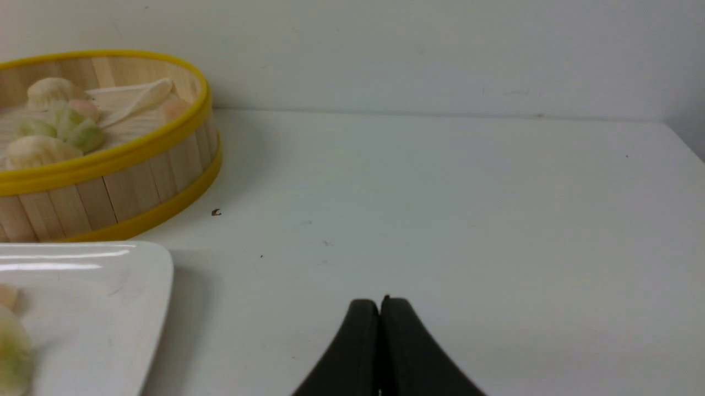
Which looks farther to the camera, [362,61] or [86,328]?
[362,61]

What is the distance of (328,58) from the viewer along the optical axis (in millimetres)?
540

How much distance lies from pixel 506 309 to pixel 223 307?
0.18m

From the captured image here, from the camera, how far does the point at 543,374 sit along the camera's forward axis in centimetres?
27.8

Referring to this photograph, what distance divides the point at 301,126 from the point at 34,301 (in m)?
0.31

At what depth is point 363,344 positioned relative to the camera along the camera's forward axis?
92 mm

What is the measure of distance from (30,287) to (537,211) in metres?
0.37

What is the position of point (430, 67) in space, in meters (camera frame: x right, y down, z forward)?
(0.073, -0.150, 0.538)

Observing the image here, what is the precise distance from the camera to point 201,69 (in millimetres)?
559

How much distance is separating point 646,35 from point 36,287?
57.5 centimetres

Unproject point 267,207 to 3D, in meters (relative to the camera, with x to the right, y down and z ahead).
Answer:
(-0.079, 0.000, 0.416)

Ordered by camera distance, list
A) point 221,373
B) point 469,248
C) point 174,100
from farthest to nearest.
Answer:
point 174,100 → point 469,248 → point 221,373

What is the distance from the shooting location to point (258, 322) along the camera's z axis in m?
0.31

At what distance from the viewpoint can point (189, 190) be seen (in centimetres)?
41.3

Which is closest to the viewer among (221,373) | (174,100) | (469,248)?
(221,373)

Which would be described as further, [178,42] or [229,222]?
[178,42]

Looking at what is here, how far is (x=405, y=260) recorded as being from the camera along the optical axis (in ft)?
1.18

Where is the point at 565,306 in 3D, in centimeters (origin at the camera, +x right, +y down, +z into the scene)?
(13.0, 6.4, 32.2)

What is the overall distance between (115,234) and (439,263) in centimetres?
24.0

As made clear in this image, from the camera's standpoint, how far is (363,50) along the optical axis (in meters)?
0.53

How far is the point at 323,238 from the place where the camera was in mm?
381

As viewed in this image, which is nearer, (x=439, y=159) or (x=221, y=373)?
(x=221, y=373)

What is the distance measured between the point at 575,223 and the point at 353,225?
176mm
